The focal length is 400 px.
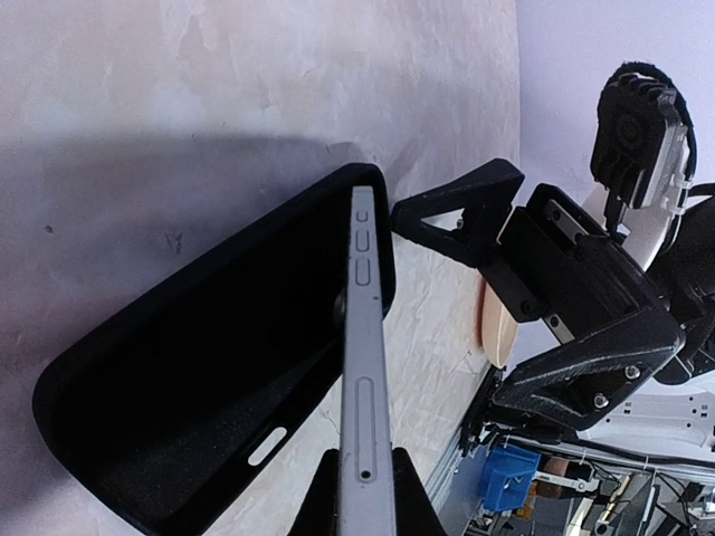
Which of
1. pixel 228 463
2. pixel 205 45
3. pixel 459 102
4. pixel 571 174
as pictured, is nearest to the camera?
pixel 205 45

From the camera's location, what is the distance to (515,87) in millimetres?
471

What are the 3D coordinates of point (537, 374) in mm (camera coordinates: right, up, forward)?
(59, -35, 119)

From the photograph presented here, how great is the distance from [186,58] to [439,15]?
20.5 centimetres

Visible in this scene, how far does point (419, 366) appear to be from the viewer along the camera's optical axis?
0.28 meters

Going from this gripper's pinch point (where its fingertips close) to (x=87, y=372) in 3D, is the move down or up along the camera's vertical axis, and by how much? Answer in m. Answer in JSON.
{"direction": "up", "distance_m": 0.027}

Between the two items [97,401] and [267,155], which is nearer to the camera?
[97,401]

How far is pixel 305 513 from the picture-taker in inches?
2.54

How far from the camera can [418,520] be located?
0.06m

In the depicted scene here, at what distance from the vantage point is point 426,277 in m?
0.26

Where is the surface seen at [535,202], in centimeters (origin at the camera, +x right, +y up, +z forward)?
(10.2, 3.8, 21.0)

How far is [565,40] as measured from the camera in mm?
497

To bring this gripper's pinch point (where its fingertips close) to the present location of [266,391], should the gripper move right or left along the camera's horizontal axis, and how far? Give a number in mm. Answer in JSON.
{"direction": "left", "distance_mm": 33}

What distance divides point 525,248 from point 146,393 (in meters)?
0.20

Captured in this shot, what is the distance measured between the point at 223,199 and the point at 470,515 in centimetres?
93.4

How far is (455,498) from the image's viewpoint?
1.734ft

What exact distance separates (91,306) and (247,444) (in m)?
0.07

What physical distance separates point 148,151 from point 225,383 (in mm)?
70

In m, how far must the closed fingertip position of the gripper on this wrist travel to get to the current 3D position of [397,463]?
0.02

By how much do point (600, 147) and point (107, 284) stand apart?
0.622 ft

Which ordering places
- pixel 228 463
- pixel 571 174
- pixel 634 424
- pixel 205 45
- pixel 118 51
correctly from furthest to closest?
pixel 571 174 → pixel 634 424 → pixel 228 463 → pixel 205 45 → pixel 118 51

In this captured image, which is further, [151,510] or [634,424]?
[634,424]

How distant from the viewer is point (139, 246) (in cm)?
8.9

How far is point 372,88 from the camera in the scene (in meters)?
0.17

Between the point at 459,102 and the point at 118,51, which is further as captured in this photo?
the point at 459,102

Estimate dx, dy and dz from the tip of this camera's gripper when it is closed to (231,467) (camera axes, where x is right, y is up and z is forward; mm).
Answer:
(-44, -17, 23)

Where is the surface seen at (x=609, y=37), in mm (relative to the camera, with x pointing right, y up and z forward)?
(394, 364, 458)
